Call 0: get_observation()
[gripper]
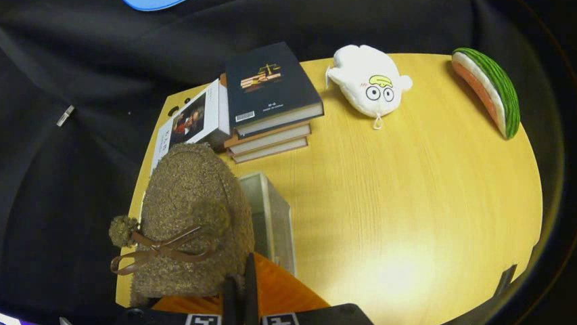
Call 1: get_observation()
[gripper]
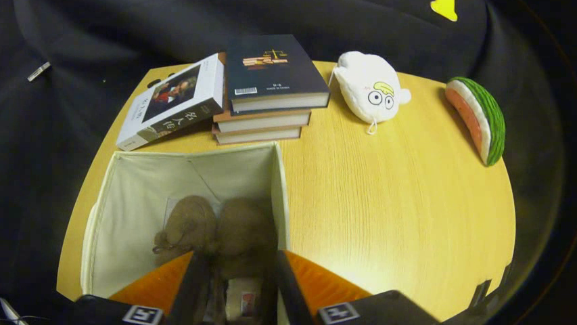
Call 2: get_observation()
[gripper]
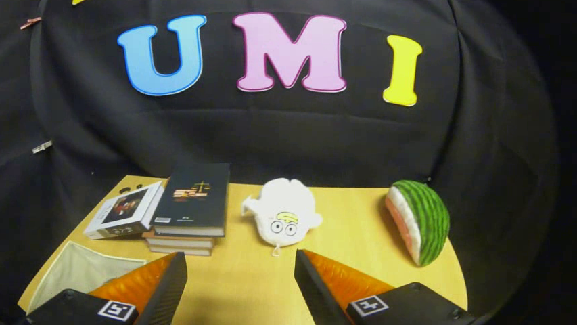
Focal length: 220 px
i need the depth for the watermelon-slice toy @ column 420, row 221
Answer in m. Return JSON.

{"value_m": 0.441}

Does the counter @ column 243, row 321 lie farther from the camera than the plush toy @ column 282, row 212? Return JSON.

{"value": false}

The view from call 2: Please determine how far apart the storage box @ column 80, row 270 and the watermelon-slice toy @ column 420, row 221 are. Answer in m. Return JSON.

{"value_m": 0.751}

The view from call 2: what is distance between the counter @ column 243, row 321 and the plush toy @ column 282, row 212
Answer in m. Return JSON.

{"value_m": 0.291}

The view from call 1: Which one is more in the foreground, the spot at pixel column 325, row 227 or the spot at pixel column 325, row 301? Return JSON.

{"value": "spot at pixel column 325, row 301"}

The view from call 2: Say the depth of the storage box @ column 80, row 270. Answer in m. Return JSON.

{"value_m": 0.240}

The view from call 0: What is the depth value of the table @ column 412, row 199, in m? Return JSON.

{"value_m": 0.362}

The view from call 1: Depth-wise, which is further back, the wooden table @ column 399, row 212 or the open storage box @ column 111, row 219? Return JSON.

{"value": "wooden table"}

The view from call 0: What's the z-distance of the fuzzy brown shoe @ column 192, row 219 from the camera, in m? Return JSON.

{"value_m": 0.108}

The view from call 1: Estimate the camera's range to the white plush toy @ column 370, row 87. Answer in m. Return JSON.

{"value_m": 0.410}

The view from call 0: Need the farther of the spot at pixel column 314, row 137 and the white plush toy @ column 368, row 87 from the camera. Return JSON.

{"value": "spot at pixel column 314, row 137"}

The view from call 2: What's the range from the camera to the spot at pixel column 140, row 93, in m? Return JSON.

{"value_m": 0.637}

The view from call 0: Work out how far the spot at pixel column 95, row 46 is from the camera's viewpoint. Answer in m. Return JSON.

{"value_m": 0.437}

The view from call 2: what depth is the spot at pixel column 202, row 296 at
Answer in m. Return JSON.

{"value_m": 0.363}

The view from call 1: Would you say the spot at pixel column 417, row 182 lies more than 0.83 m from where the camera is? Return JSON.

{"value": false}

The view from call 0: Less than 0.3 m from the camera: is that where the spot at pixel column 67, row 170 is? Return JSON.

{"value": false}

